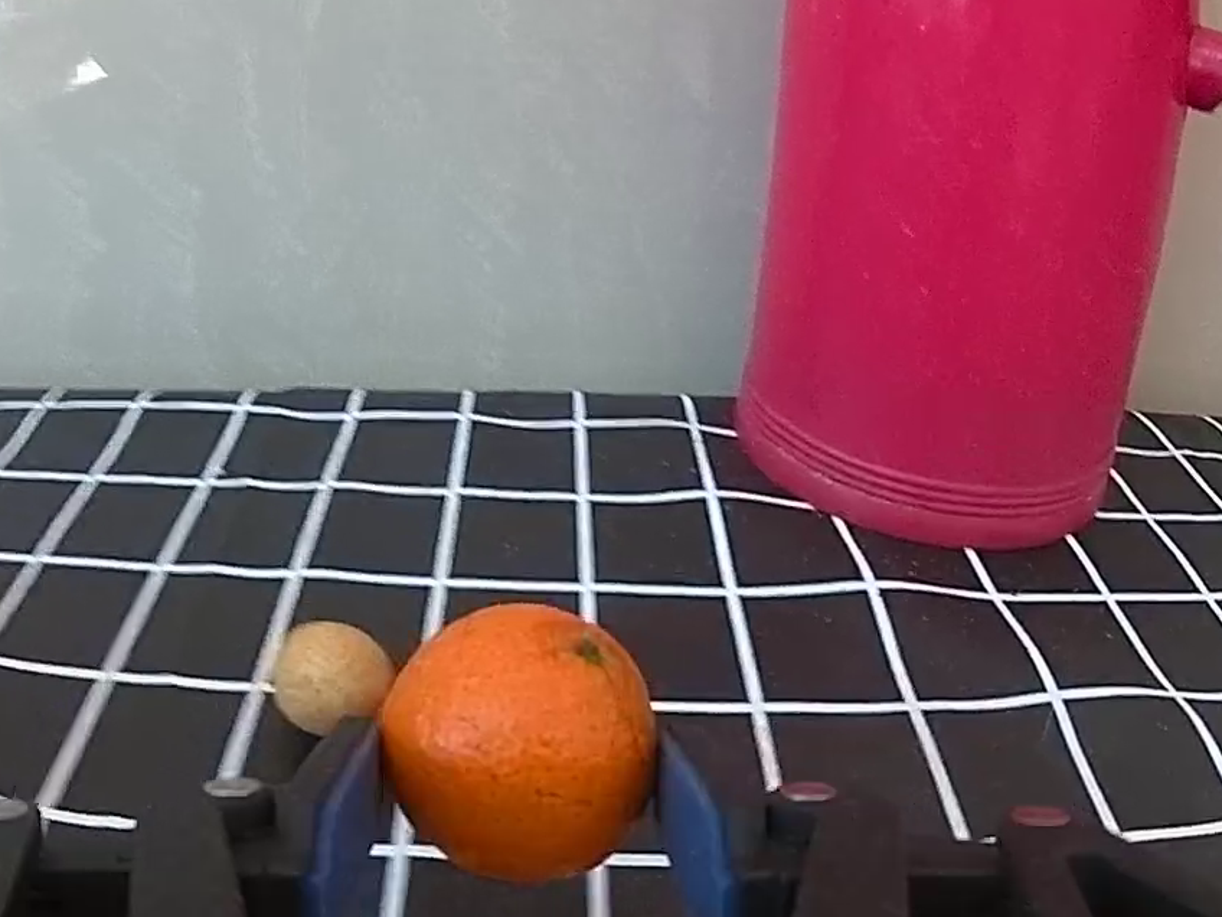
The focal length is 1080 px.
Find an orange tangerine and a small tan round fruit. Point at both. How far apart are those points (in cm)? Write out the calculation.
Orange tangerine: pixel (518, 738), depth ≈ 12.1 cm
Small tan round fruit: pixel (330, 676), depth ≈ 22.1 cm
Gap across the image ≈ 4.1 cm
Depth gap = 22.1 - 12.1 = 10.0 cm
Total distance = √(gap across the image² + depth gap²) = √(4.1² + 10.0²) = 10.8 cm
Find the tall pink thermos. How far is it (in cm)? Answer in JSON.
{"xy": [995, 88], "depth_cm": 25.8}
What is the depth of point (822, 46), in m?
0.288
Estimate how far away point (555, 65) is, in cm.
36.9
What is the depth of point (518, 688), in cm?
12.4
